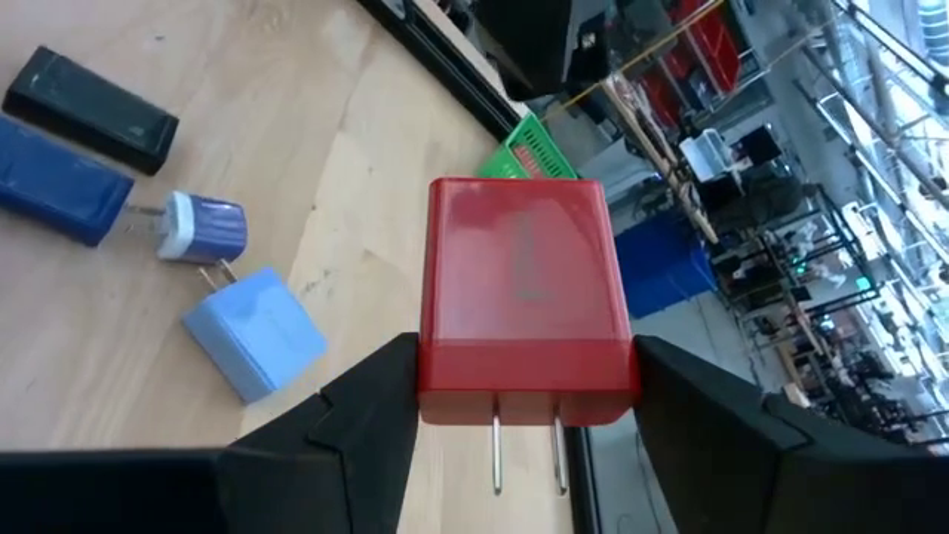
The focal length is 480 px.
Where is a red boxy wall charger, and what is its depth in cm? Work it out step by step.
Location: (522, 297)
Edges: (420, 335), (632, 335)
Size in pixels = 632 - 420 = 212 px
Physical size ≈ 4.4 cm
Distance = focal length × physical size / size in pixels = 480 × 4.4 / 212 = 10.0 cm
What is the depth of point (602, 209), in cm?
11.8
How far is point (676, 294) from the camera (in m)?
3.378
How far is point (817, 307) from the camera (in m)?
4.358
